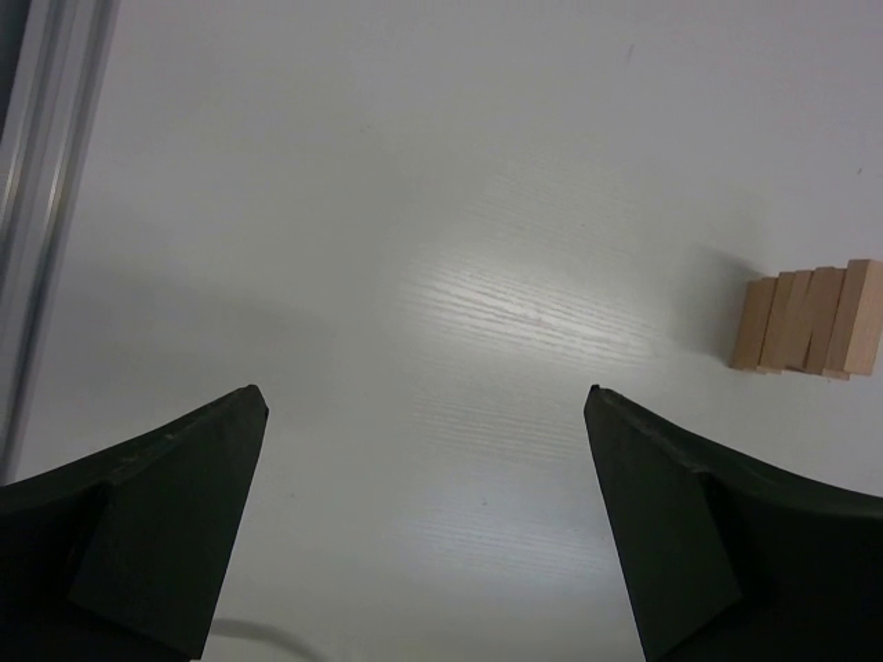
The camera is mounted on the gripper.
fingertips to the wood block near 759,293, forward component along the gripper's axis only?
21.7 centimeters.
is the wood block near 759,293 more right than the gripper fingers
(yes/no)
Yes.
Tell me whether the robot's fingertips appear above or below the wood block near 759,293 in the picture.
Below.
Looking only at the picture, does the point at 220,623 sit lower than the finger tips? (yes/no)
Yes.
